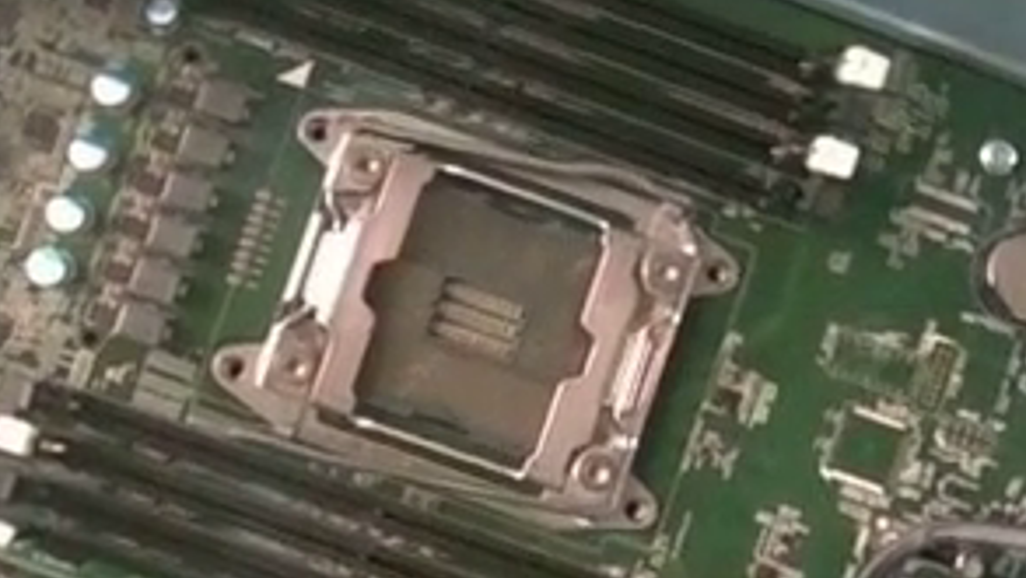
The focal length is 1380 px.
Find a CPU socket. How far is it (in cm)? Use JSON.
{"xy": [481, 313], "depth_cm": 30.6}
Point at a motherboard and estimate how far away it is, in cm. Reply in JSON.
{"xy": [404, 324], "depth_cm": 30.5}
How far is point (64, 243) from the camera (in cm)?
30.6
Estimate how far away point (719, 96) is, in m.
0.31
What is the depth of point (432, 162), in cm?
30.2
